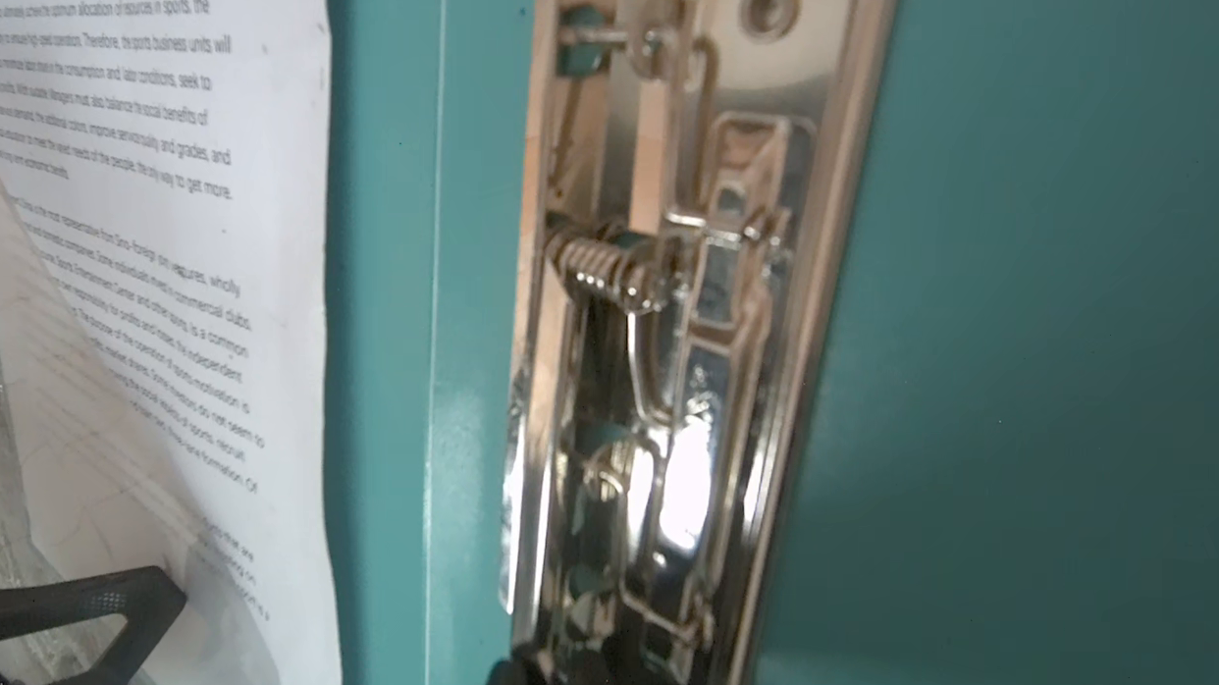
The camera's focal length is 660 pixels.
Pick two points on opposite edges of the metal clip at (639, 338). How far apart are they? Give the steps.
Physical size ≈ 3.5 cm
Endpoints: (516, 312), (811, 374)
Apparent size = √((811 − 516)² + (374 − 312)²) = 301 px
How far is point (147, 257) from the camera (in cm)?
15.7
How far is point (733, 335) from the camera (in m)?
0.071
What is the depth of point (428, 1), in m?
0.090
